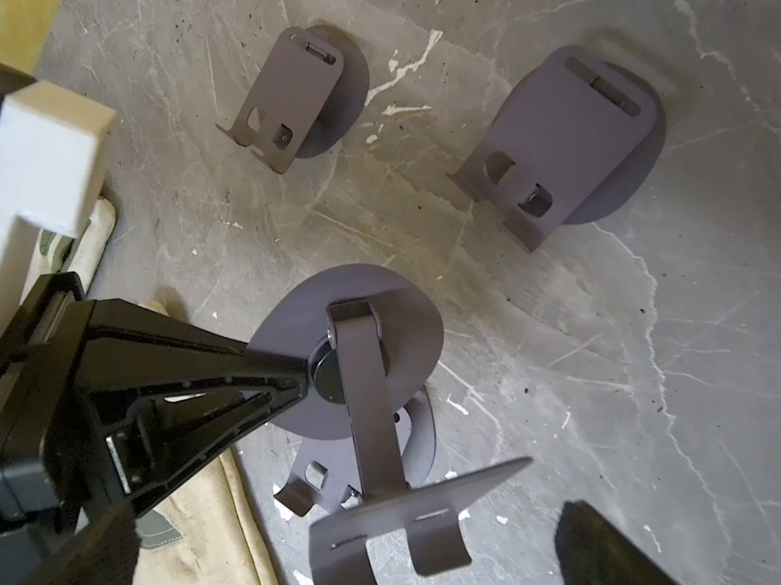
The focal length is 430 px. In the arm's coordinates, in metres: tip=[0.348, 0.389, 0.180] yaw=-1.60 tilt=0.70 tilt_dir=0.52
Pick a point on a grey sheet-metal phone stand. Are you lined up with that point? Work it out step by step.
Grey sheet-metal phone stand: at (564, 158)
Where the gripper would land if it went straight down: (390, 479)
Gap right in the image ~ 0.056 m
Gap up in the image ~ 0.121 m
Image right, in the arm's axes = (cos(yaw), sin(yaw)) = (cos(-1.60), sin(-1.60)) = (-0.029, -1.000)
Image up, in the arm's axes = (-sin(yaw), cos(yaw)) = (1.000, -0.029)
Move = gap right * image right + gap up * image up = 0.056 * (-0.029, -1.000) + 0.121 * (1.000, -0.029) = (0.119, -0.060) m
Target = tip + move = (0.348, 0.389) + (0.119, -0.060) = (0.467, 0.329) m
Distance to move = sqrt(0.119**2 + (-0.060)**2) = 0.133 m
Lined up (within 0.02 m)? 0.133 >= 0.02, so no
